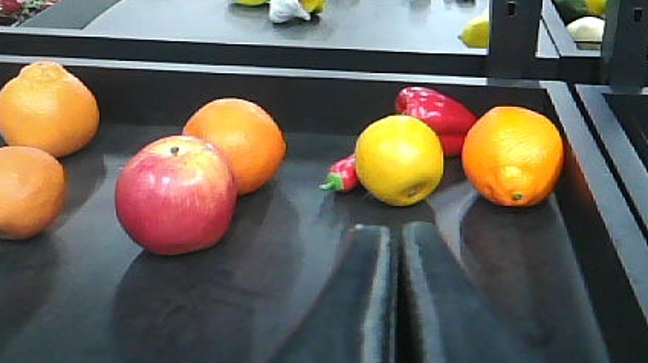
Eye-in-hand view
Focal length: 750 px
Is the breadth of the lemon smaller than 3 cm? Return JSON. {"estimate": false}
Which one is farther, camera-wise: the pinkish-red apple or the lemon? Return JSON. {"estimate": "lemon"}
If you measured straight from the lemon to the pinkish-red apple with a ruler, what would you get, in centimetres? Return JSON. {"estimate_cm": 19.7}
